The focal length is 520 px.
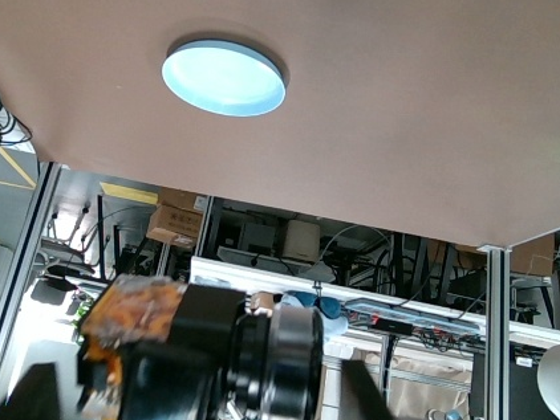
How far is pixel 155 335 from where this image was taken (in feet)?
0.80

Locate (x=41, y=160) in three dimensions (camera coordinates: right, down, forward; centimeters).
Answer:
(-60.0, -12.3, 123.9)

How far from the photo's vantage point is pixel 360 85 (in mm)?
734

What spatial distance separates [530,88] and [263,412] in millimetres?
613

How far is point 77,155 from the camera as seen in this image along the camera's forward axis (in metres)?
1.17

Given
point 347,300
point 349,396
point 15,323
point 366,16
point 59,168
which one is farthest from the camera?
point 347,300

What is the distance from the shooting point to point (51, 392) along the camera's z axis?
0.14 m

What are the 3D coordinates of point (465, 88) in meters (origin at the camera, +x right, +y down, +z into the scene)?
(0.248, -0.165, 0.709)

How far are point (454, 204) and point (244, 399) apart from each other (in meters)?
0.97

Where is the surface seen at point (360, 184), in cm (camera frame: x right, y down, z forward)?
(16.6, -5.4, 109.3)

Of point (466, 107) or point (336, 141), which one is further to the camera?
point (336, 141)

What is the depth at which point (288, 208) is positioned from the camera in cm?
130.8

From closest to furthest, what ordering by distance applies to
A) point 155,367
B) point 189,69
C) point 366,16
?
1. point 155,367
2. point 366,16
3. point 189,69

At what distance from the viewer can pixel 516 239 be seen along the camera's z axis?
4.181 ft

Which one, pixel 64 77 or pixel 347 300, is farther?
pixel 347 300

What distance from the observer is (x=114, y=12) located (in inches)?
25.20

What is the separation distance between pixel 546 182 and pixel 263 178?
1.769 feet

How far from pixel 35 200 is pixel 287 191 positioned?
630 mm

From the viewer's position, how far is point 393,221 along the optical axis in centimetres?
129.1

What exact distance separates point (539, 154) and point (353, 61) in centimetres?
38.0

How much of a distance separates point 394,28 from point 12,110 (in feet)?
2.49

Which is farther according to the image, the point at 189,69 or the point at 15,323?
the point at 15,323

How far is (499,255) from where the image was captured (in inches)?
54.38
